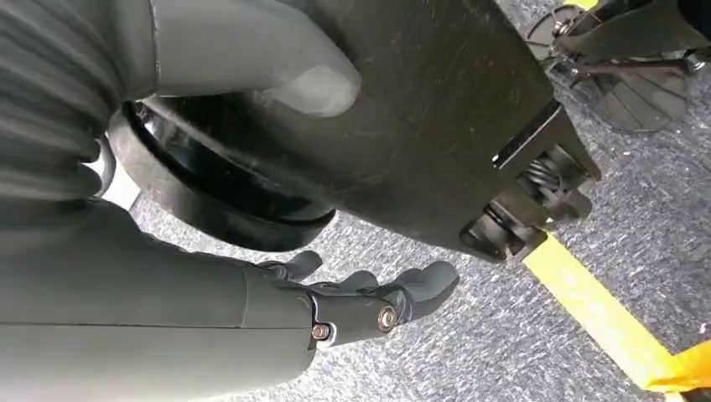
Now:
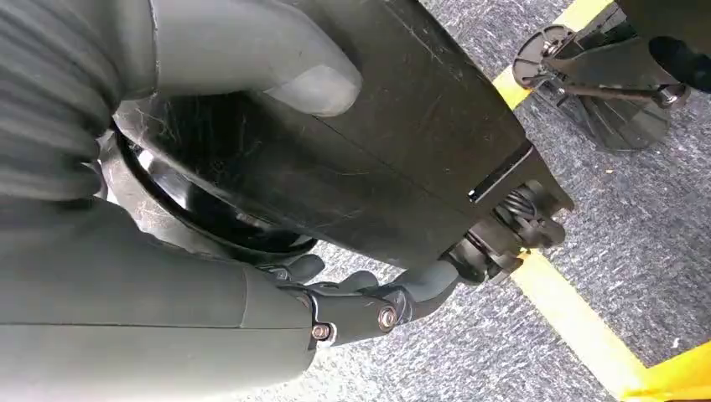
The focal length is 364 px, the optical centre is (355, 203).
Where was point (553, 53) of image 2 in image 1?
[565, 32]
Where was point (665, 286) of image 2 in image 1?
[689, 270]
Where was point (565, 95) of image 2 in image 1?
[578, 77]
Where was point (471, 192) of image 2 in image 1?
[495, 156]
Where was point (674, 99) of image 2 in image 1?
[701, 65]
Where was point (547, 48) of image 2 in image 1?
[558, 28]
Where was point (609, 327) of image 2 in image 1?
[632, 314]
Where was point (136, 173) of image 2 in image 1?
[144, 141]
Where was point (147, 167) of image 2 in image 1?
[155, 133]
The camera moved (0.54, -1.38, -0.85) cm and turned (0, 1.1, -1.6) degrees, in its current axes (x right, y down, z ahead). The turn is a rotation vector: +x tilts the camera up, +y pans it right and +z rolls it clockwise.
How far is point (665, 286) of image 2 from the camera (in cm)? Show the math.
Match in image 1: (689, 270)
Lens distortion: small
Without the rotation = (689, 270) rotated by (0, -1.1, 1.6) degrees = (674, 278)
Shift in x = 674 - 665 = 9 px, too small to triangulate
Depth ≈ 48.7 cm
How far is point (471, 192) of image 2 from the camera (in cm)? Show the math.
Match in image 1: (495, 156)
Lens distortion: small
Without the rotation = (495, 156) rotated by (0, -1.1, 1.6) degrees = (488, 160)
Shift in y = 160 - 192 = -32 px
Pixels from centre = 160 - 203 = -43 px
Depth = (focal length × move down - pixels from centre × move ahead) / shift = (364 × (-1.38) - (-43) × (-0.85)) / (-32) = (-502.32 - 36.55) / (-32) = -538.87 / (-32) = 16.8 cm
